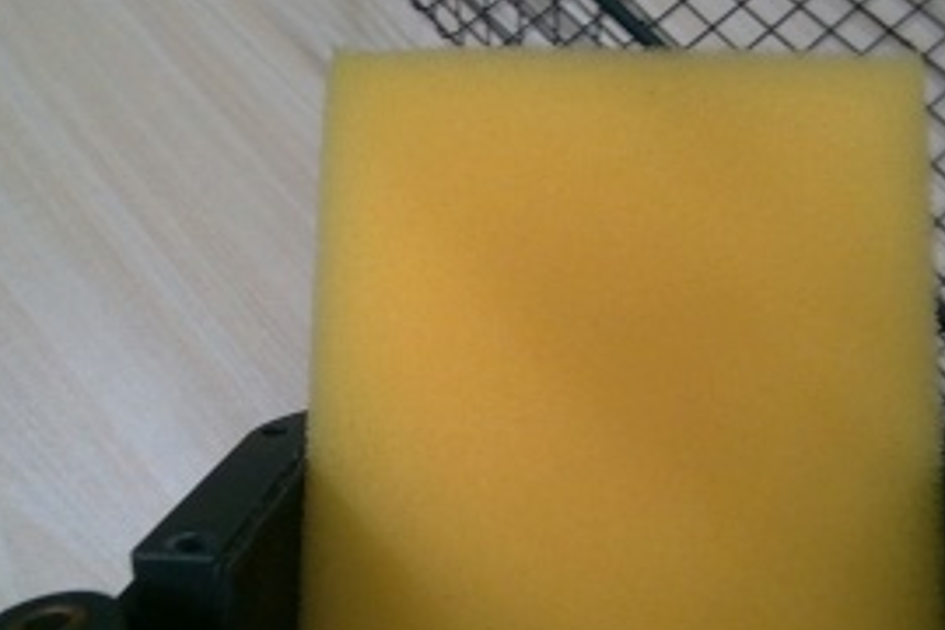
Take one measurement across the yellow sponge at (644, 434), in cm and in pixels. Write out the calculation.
Physical size ≈ 6.5 cm
Edge pixels: (309, 434), (939, 434)
Size in the image = 939 - 309 = 630 px
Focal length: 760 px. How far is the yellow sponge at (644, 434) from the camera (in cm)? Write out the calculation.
Distance = focal length × physical size / size in the image = 760 × 6.5 / 630 = 7.8 cm
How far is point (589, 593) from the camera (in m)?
0.076
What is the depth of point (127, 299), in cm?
22.1
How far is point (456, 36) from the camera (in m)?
0.236
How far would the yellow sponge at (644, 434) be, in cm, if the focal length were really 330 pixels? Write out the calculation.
Distance = focal length × physical size / size in the image = 330 × 6.5 / 630 = 3.4 cm
